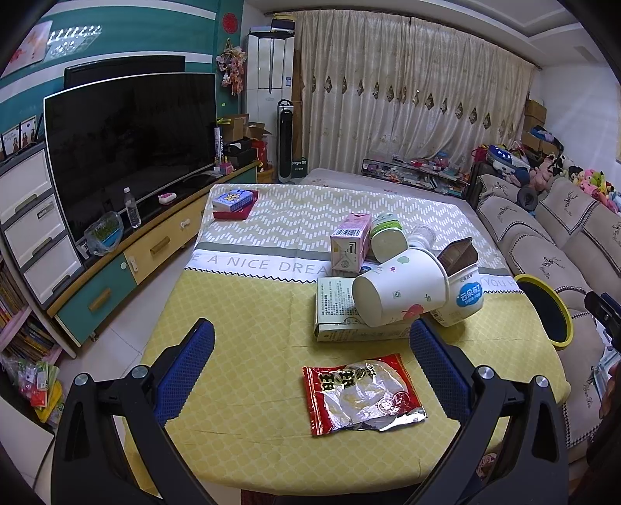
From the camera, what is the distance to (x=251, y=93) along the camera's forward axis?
81.41 inches

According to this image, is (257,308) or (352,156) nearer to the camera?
(257,308)

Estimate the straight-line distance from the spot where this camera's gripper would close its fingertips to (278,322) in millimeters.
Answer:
152

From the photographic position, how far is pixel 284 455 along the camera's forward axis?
0.153 meters

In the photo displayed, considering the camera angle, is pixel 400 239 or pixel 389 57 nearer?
pixel 400 239

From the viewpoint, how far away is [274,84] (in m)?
2.077

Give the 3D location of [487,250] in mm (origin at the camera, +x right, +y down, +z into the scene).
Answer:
(390, -12, 417)

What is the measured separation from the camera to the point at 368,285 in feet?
0.720

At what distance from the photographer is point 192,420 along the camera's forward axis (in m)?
0.167

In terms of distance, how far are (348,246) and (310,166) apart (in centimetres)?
287.5

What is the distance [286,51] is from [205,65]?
35.81 inches

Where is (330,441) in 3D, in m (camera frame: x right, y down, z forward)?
(0.019, 0.165, 0.166)

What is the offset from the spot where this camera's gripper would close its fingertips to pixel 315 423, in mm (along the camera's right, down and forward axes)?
(6, 115, 47)

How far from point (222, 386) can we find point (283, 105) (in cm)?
250.8

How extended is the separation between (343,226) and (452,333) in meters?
0.212

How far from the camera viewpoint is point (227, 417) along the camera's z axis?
0.580 feet

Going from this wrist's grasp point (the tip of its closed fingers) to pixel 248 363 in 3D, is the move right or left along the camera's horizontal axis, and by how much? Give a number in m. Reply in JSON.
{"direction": "left", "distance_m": 0.063}

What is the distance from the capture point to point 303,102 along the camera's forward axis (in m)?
2.533

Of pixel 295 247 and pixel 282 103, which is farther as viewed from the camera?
pixel 282 103

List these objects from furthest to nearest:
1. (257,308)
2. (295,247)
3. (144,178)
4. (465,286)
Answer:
(144,178), (295,247), (257,308), (465,286)

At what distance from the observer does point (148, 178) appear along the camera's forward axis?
1298 millimetres

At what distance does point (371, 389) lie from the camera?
0.667 feet

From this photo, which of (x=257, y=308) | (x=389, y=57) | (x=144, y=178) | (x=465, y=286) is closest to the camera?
(x=465, y=286)

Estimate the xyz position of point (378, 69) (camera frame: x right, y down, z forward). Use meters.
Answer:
(0.811, -2.193, 2.084)

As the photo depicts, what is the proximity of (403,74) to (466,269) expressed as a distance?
9.679ft

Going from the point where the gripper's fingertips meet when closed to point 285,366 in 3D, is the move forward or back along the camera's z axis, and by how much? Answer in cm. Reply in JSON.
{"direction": "forward", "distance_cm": 9.8}

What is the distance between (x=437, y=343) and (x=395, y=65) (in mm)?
3109
